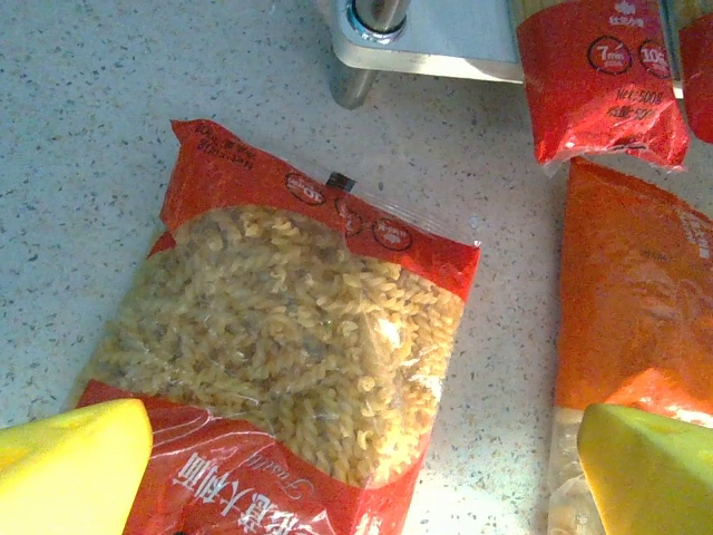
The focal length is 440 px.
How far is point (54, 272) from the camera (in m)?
0.210
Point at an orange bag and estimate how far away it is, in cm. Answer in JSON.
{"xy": [635, 348], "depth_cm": 23.2}
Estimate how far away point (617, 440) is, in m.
0.079
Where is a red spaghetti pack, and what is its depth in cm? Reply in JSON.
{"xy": [281, 334], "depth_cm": 18.9}
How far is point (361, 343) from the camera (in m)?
0.191
